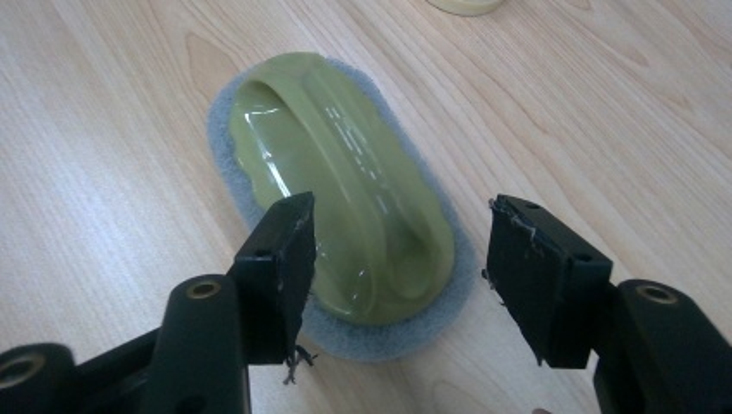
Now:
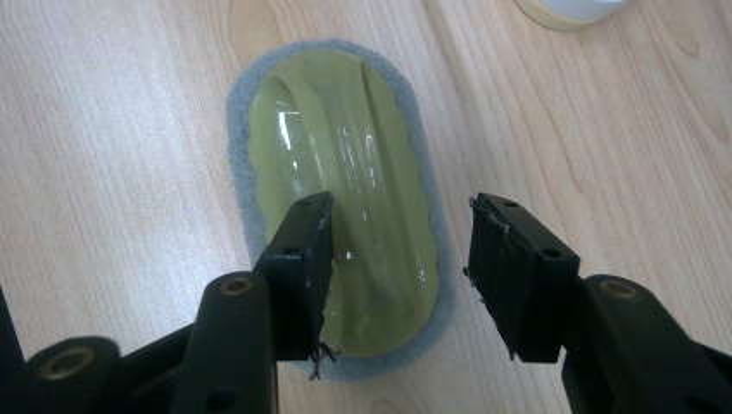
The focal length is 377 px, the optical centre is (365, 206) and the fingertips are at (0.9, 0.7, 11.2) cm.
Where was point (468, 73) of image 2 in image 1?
[412, 64]
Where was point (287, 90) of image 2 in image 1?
[263, 87]
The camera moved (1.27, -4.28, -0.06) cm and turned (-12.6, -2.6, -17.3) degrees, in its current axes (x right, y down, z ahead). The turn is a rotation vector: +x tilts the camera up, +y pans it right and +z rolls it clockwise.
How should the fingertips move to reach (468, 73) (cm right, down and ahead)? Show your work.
Same point in image 1: (412, 64)
Lens distortion: small
Without the rotation = (412, 64) rotated by (12.6, 2.6, 17.3) degrees = (494, -15)
Disparity in y = -15 − 73 = -88 px
Pixels from centre = -15 − 206 = -221 px
Depth = (focal length × move down − pixels from centre × move ahead) ÷ disparity = (377 × (-4.28) − (-221) × (-0.06)) ÷ (-88) = (-1613.56 − 13.26) ÷ (-88) = -1626.82 ÷ (-88) = 18.5 cm
Right of the camera = (x − centre x) × depth ÷ focal length = (468 − 365) × 18.5 ÷ 377 = 5.1 cm
Down from the camera = (y − centre y) × depth ÷ focal length = (73 − 206) × 18.5 ÷ 377 = -6.5 cm
From the fingertips = (right, down, depth) − fingertips = (5.1, -6.5, 18.5) − (0.9, 0.7, 11.2) = (4.2, -7.2, 7.3) cm
Between the fingers? no
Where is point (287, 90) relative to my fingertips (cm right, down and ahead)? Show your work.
Same point in image 1: (263, 87)
Lens distortion: small
Without the rotation = (263, 87) rotated by (12.6, 2.6, 17.3) degrees = (328, -36)
Disparity in y = -36 − 90 = -126 px
Pixels from centre = -36 − 206 = -242 px
Depth = (focal length × move down − pixels from centre × move ahead) ÷ disparity = (377 × (-4.28) − (-242) × (-0.06)) ÷ (-126) = (-1613.56 − 14.52) ÷ (-126) = -1628.08 ÷ (-126) = 12.9 cm
Right of the camera = (x − centre x) × depth ÷ focal length = (287 − 365) × 12.9 ÷ 377 = -2.7 cm
Down from the camera = (y − centre y) × depth ÷ focal length = (90 − 206) × 12.9 ÷ 377 = -4.0 cm
From the fingertips = (right, down, depth) − fingertips = (-2.7, -4.0, 12.9) − (0.9, 0.7, 11.2) = (-3.6, -4.7, 1.7) cm
Between the fingers? no
